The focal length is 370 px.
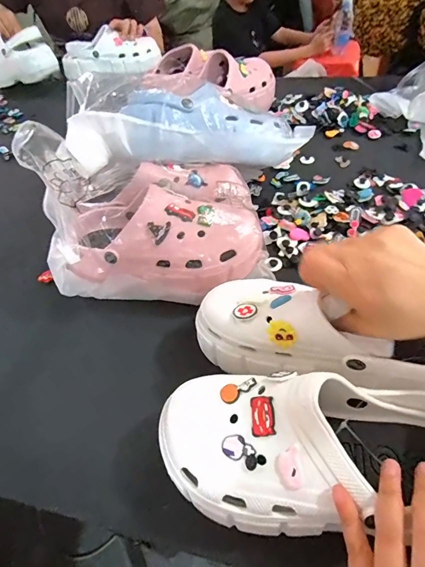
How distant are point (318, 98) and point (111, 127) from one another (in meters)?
0.50

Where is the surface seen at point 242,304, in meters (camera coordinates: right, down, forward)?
(0.030, 0.021, 0.367)

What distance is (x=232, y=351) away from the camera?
1.225 ft

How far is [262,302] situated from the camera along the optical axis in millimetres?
360

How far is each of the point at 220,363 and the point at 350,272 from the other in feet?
0.59

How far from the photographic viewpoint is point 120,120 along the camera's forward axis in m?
0.47

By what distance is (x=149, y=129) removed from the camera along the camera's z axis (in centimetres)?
48.3

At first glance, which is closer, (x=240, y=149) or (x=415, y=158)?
(x=240, y=149)

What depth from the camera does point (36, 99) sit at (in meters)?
1.01

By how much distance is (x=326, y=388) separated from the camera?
0.31 meters

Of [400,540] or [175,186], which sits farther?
[175,186]

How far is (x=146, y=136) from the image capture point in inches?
19.11

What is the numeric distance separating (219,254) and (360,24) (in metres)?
0.75

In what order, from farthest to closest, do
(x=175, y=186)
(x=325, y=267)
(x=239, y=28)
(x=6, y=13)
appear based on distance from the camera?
(x=239, y=28)
(x=6, y=13)
(x=175, y=186)
(x=325, y=267)

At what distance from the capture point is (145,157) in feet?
1.62

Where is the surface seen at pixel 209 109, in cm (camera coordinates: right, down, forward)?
(-0.4, -23.9, 50.9)

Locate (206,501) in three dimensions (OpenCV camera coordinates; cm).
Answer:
(-0.4, 16.7, 28.4)

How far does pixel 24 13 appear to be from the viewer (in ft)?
3.90

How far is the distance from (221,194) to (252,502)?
347 mm

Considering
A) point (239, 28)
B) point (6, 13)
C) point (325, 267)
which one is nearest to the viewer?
point (325, 267)

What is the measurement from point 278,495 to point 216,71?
77.4cm

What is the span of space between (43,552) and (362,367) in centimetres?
70.7

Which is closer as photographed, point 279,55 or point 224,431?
point 224,431
